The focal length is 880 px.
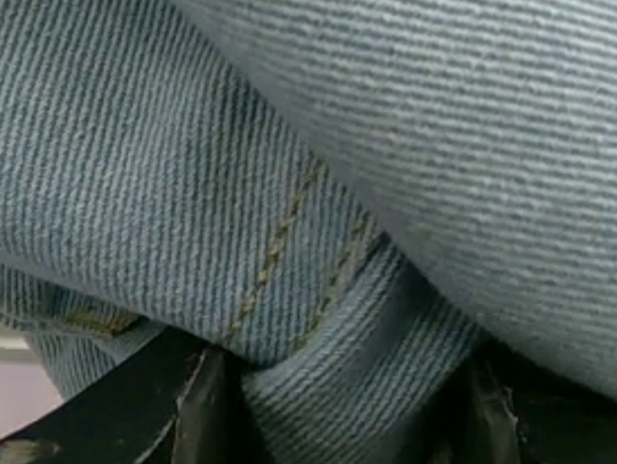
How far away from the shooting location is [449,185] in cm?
7.7

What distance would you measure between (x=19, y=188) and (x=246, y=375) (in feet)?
0.103

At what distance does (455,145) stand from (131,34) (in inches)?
1.44

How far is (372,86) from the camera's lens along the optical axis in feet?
0.245

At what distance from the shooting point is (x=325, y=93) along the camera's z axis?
0.076 m

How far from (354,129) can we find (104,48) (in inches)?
1.19

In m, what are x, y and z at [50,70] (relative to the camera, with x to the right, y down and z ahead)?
(-0.026, -0.017, 0.091)

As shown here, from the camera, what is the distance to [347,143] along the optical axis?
0.078 metres

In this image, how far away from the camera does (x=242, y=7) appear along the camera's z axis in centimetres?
7.4

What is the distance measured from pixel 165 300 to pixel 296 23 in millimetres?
35

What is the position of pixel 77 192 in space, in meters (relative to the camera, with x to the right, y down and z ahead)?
(-0.024, -0.004, 0.092)

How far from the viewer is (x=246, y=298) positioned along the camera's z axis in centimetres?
9.4

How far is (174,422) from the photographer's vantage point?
0.084m

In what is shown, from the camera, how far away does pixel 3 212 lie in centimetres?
9.3

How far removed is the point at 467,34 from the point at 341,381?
0.040 metres

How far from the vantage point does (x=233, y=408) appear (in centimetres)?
8.8

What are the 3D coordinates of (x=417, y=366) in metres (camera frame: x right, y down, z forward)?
(0.012, 0.015, 0.097)

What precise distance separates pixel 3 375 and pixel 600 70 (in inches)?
33.95
